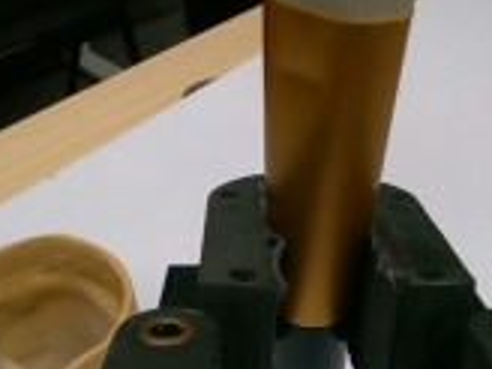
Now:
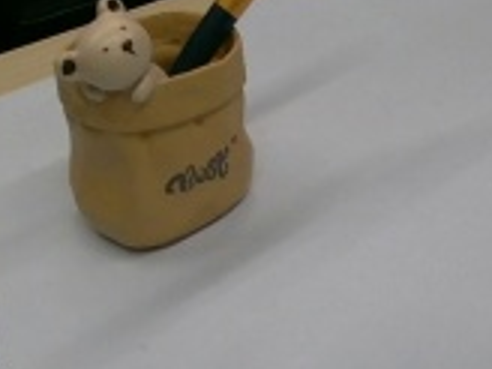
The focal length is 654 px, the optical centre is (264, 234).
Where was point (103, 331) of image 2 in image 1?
out of view
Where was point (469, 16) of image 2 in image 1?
[412, 124]
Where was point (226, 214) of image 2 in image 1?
out of view
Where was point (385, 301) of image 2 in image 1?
out of view
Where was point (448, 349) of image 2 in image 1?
out of view
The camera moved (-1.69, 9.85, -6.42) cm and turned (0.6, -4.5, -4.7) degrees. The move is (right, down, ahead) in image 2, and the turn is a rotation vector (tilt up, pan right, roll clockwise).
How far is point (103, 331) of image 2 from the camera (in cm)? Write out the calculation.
In image 1: out of view, so can't triangulate
Depth by eye ≈ 25.4 cm
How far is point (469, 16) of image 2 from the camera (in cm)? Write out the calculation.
In image 1: (412, 124)
Lens distortion: small
With the camera's turn undone = (412, 124) rotated by (-0.6, 4.5, 4.7) degrees = (475, 144)
Shift in y = 144 - 16 = 128 px
Pixels from centre = 144 - 234 = -90 px
Depth = (focal length * move down - pixels from centre * move ahead) / shift = (654 * 9.85 - (-90) * (-6.42)) / 128 = (6441.9 - 577.8) / 128 = 5864.1 / 128 = 45.8 cm
